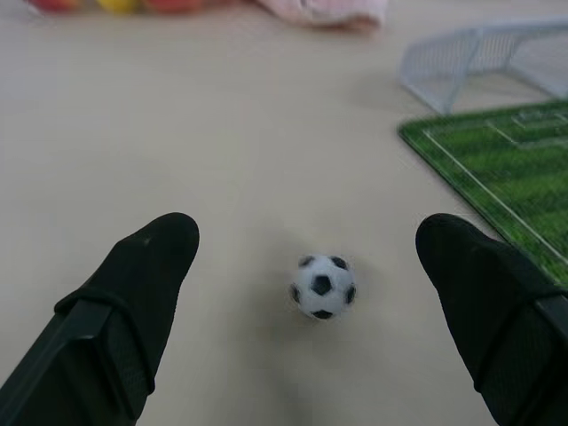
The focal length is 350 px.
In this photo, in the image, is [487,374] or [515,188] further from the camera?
[515,188]

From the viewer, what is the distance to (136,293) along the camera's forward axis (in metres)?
0.067

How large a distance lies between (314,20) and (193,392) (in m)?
0.368

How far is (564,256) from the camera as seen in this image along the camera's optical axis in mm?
140

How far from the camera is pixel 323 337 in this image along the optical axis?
11.3 centimetres

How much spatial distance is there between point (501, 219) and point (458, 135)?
72mm

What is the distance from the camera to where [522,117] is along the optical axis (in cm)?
22.4

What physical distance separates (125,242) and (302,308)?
5.7 cm

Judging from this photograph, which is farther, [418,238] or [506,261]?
[418,238]

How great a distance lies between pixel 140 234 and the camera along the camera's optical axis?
0.082m

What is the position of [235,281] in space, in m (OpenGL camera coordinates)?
(-0.017, -0.024, -0.126)

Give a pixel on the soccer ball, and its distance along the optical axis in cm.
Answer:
(321,287), 10.6 cm

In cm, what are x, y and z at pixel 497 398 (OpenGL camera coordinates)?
(4.2, -3.6, -6.8)

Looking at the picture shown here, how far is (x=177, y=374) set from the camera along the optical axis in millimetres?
102

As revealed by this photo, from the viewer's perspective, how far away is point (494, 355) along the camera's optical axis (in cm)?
6.9

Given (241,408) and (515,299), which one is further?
(241,408)

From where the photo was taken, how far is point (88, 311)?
6.1cm

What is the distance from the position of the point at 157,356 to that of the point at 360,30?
373mm
